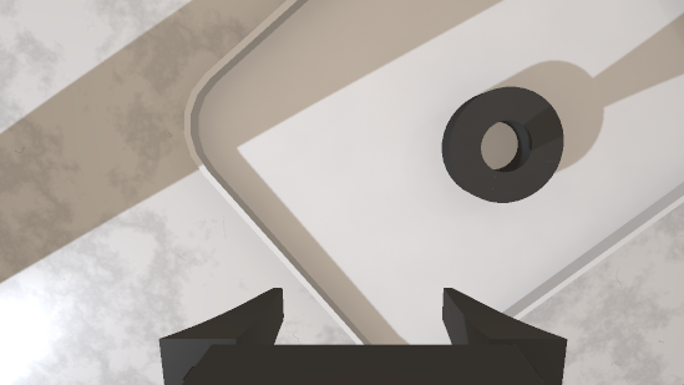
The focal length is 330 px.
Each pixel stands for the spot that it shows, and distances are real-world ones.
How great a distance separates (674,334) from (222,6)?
40.1 cm

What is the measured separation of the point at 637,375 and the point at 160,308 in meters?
0.37

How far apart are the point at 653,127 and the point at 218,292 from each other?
1.063ft

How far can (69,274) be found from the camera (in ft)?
0.83

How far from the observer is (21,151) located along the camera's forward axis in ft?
0.79

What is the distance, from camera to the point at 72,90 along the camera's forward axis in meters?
0.23

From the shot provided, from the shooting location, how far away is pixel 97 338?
260 mm

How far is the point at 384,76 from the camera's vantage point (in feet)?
0.71

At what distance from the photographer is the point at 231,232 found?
0.794ft

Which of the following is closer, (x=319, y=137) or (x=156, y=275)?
(x=319, y=137)

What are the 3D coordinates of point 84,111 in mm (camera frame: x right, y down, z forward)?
(-169, -53, 233)

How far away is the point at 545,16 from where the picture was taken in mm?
207

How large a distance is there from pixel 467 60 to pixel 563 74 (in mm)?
64

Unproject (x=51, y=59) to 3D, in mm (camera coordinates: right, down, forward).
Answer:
(-185, -85, 229)

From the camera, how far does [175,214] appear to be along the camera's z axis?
242 mm

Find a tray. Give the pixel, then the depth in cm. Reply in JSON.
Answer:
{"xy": [384, 101], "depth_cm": 22.0}
